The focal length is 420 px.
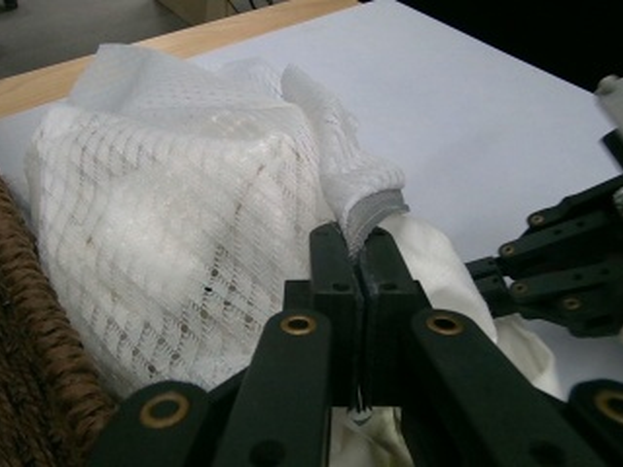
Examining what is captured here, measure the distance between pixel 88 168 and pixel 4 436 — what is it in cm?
12.5

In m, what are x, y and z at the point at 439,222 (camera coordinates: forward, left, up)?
(0.284, -0.085, 0.007)

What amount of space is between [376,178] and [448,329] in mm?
66

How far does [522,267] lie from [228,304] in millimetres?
150

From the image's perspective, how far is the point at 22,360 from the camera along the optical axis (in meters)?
0.201

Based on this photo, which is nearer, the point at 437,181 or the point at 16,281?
the point at 16,281

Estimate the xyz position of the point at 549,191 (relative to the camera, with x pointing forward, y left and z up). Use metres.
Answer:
(0.314, -0.176, 0.031)

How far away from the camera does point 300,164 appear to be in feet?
0.469

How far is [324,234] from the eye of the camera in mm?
116

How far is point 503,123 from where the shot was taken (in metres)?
0.366

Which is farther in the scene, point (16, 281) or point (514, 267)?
point (514, 267)

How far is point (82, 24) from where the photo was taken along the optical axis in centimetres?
155.2

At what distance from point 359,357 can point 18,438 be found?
179 mm

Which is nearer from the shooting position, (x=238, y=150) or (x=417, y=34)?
(x=238, y=150)

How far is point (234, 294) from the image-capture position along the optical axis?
13.4 centimetres

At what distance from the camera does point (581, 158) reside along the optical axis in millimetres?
344

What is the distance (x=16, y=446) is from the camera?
17.8 centimetres
